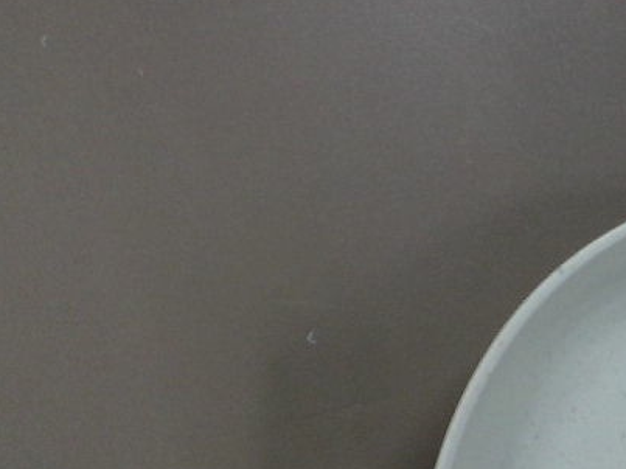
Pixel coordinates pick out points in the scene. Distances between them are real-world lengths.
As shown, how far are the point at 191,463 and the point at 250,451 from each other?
0.044 feet

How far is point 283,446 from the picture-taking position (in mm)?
171

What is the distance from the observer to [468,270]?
0.607 feet

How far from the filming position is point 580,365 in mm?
177

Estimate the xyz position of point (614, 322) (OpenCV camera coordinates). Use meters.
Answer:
(0.077, 0.022, 0.179)

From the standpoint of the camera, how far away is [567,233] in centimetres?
19.1

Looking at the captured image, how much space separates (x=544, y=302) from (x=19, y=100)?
5.32 inches

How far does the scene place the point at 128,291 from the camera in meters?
0.174

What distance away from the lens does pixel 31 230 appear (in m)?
0.174

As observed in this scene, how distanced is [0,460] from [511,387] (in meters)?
0.117

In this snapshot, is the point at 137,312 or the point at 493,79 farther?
the point at 493,79

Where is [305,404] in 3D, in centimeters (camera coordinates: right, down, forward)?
(-0.2, 4.1, 17.3)

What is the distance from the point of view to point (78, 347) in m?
0.170

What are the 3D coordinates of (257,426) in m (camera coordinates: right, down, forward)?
(-0.013, 0.045, 0.171)

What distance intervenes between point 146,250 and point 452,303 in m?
0.077

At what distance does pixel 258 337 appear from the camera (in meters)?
0.175

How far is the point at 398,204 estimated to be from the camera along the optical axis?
186 millimetres

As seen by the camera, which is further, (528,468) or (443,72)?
(443,72)

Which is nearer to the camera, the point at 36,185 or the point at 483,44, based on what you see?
the point at 36,185

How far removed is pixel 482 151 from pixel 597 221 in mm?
37

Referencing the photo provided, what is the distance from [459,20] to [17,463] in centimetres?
15.6
